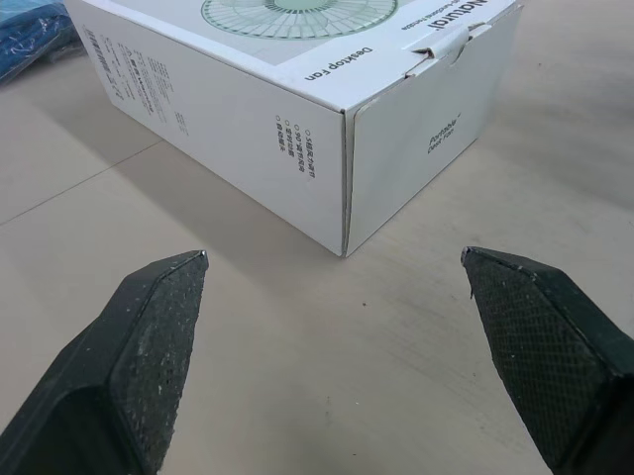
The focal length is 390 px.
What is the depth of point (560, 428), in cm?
6.6
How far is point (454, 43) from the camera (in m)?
0.171
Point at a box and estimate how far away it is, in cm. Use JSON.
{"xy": [329, 108], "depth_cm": 13.8}
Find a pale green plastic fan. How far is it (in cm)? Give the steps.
Location: (263, 19)
Edge pixels: (206, 19), (383, 19)
Apparent size = 383 - 206 = 177 px
Real size ≈ 8.7 cm
Depth = focal length · real size / apparent size = 390 · 8.7 / 177 = 19.2 cm
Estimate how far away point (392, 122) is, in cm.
16.3
